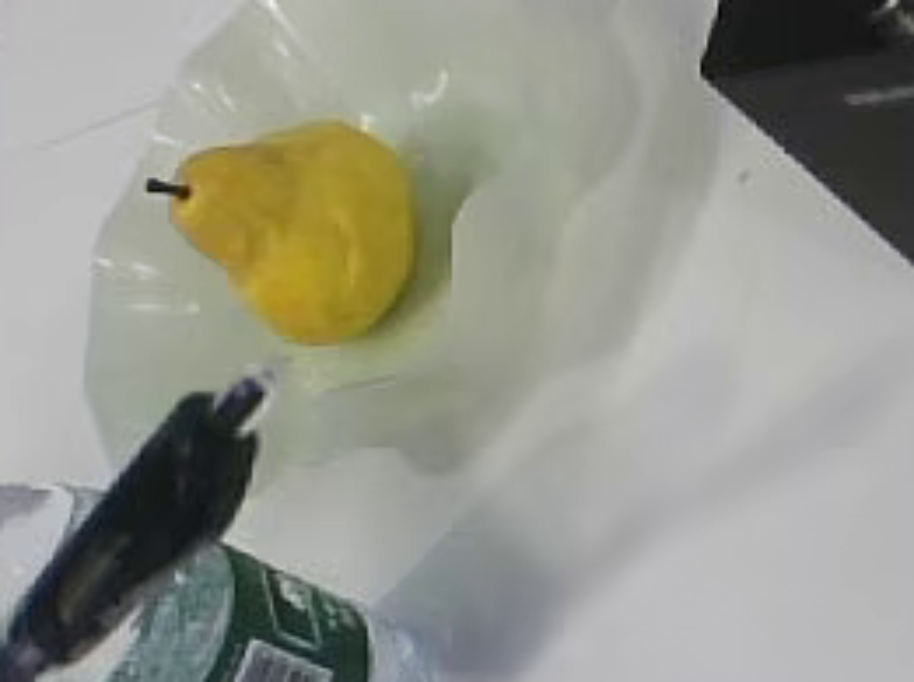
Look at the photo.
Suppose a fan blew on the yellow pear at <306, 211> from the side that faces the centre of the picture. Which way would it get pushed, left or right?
left
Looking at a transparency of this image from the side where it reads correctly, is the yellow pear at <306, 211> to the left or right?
left
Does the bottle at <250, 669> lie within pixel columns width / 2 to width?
no
